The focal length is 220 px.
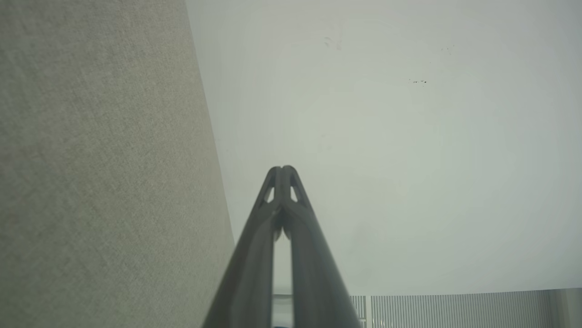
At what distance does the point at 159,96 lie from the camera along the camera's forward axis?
0.726 feet

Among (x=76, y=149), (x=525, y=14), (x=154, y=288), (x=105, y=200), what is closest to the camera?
(x=76, y=149)

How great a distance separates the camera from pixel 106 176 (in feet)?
0.528

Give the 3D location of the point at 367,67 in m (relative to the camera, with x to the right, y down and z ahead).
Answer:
(0.176, -0.201, 0.487)

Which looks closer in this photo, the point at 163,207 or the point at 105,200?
the point at 105,200

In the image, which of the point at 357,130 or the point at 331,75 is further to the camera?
the point at 357,130

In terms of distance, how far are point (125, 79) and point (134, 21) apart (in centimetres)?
5.3

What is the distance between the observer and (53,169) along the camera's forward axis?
125 millimetres

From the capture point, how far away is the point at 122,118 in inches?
6.90

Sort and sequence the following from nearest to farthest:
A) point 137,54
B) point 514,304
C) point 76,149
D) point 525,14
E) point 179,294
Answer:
point 76,149, point 137,54, point 179,294, point 525,14, point 514,304

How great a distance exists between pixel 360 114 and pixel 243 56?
0.994 ft

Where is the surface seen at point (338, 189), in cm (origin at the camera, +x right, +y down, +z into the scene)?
(14.8, 9.3, 65.1)

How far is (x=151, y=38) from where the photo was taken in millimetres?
207

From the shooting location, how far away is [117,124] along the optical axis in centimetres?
17.1

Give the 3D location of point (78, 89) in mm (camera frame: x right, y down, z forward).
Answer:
(-135, -44, 138)

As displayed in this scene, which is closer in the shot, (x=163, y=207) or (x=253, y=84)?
(x=163, y=207)

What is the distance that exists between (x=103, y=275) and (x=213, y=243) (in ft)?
0.740

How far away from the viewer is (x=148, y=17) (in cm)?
20.3

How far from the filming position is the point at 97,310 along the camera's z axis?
0.511 ft

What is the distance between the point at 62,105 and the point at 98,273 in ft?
0.392

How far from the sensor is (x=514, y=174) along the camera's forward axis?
0.569m

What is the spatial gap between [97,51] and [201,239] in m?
0.264

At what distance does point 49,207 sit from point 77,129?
5.0 centimetres
